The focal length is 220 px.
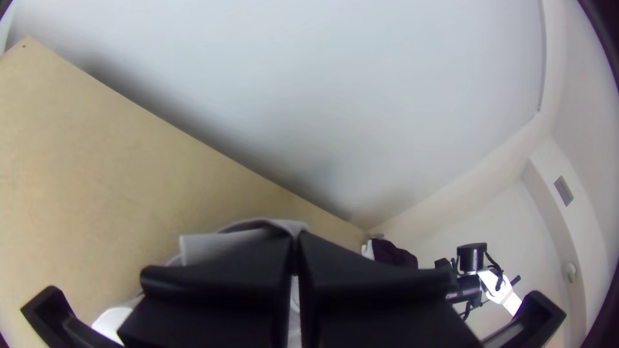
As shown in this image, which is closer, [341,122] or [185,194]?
[185,194]

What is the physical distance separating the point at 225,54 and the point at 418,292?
0.49 m

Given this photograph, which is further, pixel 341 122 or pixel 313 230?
pixel 341 122

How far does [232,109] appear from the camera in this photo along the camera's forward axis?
0.50m

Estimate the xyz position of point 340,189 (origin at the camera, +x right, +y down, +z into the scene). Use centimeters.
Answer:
(11.9, 5.8, 83.9)

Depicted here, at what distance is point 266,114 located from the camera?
1.740 ft

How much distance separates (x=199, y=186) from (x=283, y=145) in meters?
0.37

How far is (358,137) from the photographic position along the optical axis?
0.65m

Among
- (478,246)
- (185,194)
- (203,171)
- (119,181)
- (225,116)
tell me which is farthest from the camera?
(225,116)

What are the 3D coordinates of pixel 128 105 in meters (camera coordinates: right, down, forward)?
(-0.246, -0.097, 0.221)

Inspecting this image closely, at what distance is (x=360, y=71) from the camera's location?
1.580ft

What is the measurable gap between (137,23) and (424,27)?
25.37 inches

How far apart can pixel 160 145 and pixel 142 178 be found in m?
0.06

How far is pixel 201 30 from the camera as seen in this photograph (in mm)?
334

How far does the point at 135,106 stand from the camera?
0.23 metres

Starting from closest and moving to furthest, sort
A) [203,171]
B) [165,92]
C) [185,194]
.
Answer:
[185,194], [203,171], [165,92]

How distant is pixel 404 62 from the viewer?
1.561ft

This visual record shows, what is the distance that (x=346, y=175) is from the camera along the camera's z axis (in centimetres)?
77.9

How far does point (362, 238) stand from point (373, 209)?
15.42 inches

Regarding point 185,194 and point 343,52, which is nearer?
point 185,194

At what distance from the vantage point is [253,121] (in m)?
0.54

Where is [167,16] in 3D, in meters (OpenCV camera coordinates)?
(-0.271, -0.315, 0.287)

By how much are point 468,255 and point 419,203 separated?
795mm
